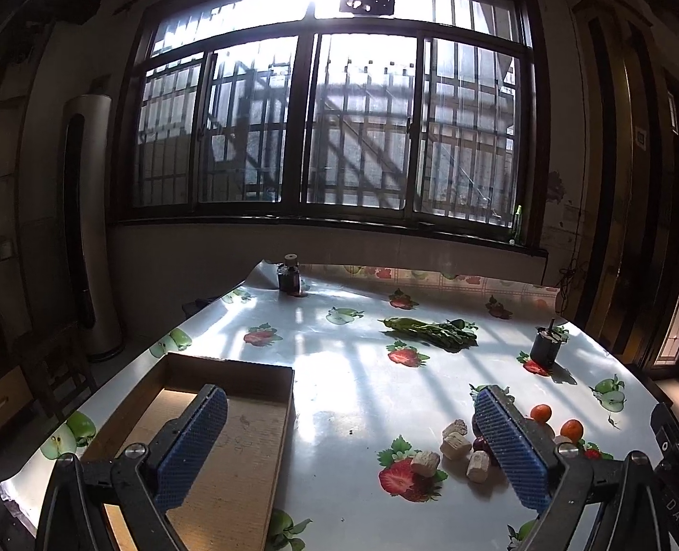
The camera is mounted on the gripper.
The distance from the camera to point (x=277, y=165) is 5 feet.
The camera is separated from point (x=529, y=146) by 4 feet.
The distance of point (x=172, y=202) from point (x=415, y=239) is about 5 feet.
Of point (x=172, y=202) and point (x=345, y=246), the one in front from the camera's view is point (x=345, y=246).
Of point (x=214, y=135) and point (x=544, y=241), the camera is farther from point (x=214, y=135).
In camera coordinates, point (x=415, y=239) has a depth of 4 feet.
